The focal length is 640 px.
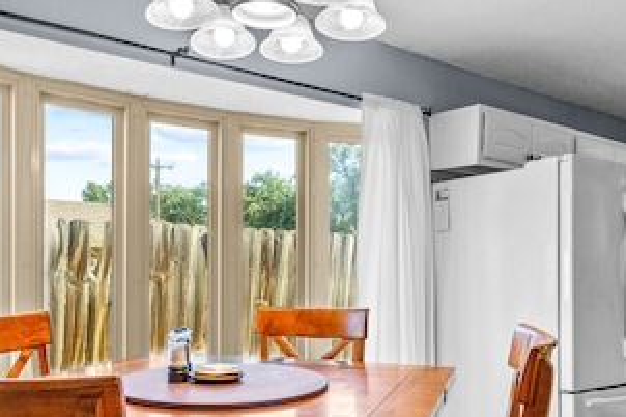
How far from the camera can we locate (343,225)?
11.8ft

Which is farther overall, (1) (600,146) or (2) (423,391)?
(1) (600,146)

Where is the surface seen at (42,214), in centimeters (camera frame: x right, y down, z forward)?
(-116, 3, 269)

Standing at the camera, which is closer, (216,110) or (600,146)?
(216,110)

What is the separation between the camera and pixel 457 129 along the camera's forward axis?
3433mm

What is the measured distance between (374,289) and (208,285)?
0.82m

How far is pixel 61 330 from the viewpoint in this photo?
2725mm

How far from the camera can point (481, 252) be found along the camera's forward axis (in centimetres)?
324

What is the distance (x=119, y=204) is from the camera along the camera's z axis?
292cm

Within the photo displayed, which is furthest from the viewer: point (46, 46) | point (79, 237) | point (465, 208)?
point (465, 208)

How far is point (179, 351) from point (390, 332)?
1.58 m

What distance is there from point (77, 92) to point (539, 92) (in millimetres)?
2923

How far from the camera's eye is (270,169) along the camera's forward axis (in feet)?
11.3

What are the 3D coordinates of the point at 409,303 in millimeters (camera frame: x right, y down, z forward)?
(474, 482, 3163)

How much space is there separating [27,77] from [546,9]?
2.29 meters

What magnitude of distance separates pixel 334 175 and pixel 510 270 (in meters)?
1.09

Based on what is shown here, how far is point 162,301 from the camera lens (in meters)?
3.02

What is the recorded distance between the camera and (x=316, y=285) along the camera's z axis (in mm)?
3462

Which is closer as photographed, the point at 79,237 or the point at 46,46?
the point at 46,46

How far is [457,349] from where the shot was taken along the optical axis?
10.8ft

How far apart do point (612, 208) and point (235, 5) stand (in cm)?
212

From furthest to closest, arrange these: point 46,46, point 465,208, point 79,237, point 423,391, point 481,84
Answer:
point 481,84
point 465,208
point 79,237
point 46,46
point 423,391

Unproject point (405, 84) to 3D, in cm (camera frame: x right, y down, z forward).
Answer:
(48, -64, 349)
